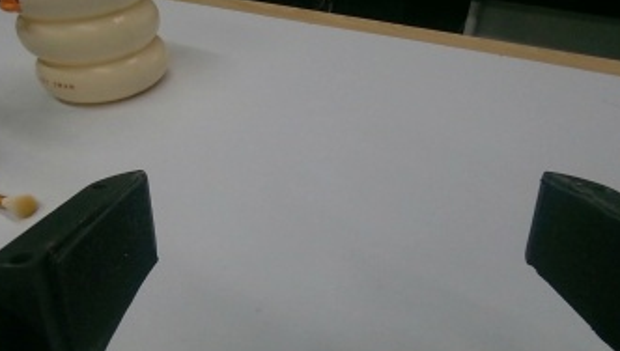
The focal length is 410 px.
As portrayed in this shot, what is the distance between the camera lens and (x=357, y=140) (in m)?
0.273

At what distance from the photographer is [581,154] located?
10.19 inches

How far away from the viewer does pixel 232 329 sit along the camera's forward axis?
16.8 centimetres

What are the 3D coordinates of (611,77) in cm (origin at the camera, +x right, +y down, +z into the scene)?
(25.2, -8.2, 33.9)

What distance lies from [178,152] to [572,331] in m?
0.232

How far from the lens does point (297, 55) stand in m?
0.381

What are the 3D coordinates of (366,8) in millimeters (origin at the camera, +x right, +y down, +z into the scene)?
(246, -724, 1757)

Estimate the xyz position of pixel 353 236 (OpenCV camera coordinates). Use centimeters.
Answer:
(2.2, 3.1, 20.7)

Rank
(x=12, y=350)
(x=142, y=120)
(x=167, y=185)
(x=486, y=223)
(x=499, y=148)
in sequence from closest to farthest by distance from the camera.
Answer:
(x=12, y=350) < (x=486, y=223) < (x=167, y=185) < (x=499, y=148) < (x=142, y=120)

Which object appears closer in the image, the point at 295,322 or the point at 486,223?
the point at 295,322

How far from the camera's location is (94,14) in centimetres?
27.5

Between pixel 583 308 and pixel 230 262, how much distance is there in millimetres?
148

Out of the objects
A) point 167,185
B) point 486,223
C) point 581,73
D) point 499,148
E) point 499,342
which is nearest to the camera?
point 499,342

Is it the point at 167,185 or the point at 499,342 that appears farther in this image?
the point at 167,185

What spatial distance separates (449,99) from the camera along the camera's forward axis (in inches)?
12.37

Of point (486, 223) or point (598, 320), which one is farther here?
point (486, 223)

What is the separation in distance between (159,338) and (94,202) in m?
0.110

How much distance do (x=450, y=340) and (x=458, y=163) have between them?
0.121 meters

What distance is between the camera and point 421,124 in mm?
288

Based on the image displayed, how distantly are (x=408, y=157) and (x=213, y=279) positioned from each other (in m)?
0.141

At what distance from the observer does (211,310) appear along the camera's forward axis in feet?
0.573

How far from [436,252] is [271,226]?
83 millimetres

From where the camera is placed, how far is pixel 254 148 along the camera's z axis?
0.268 metres
